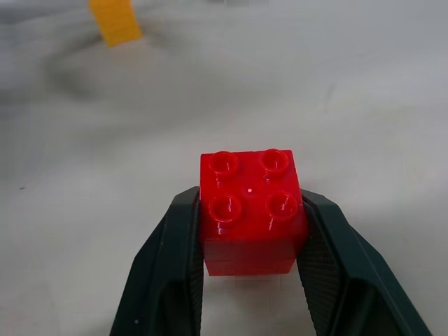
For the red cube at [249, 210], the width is 2.9 centimeters.
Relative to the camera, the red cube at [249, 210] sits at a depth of 7.7 centimeters.
